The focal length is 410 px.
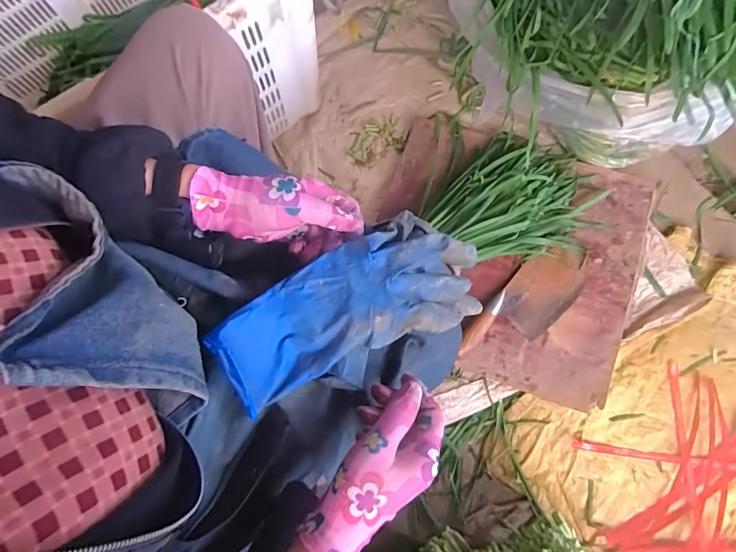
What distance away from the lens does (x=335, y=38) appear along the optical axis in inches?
36.13

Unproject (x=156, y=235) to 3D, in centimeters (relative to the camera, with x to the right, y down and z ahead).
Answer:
(-18.2, -3.5, 35.7)

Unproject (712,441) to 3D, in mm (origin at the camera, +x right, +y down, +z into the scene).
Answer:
(595, 286, 711)

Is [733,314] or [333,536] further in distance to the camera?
[733,314]

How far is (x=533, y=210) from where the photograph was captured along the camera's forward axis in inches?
28.49

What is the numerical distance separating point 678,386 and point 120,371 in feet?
2.852

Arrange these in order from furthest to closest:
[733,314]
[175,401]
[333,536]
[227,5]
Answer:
[733,314] → [227,5] → [175,401] → [333,536]

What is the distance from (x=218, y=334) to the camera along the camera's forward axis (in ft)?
1.028

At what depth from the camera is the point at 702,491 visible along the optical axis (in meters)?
0.692

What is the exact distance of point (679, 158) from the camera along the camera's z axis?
842 mm

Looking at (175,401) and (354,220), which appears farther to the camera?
(354,220)

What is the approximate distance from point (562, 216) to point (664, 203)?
258 mm

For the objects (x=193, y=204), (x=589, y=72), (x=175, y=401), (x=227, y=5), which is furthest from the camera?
(x=589, y=72)

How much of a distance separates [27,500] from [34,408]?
1.84 inches

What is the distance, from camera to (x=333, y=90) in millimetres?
895

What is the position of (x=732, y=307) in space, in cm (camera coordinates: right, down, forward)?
(68.5, 5.9, 77.2)

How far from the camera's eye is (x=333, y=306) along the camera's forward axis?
0.345 meters

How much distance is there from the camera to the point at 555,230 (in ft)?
2.418

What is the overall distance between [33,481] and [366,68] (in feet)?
2.988

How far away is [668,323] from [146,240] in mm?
849

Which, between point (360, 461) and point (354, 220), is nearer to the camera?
point (360, 461)

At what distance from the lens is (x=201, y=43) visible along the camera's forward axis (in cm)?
42.1

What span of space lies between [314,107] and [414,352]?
0.620 m
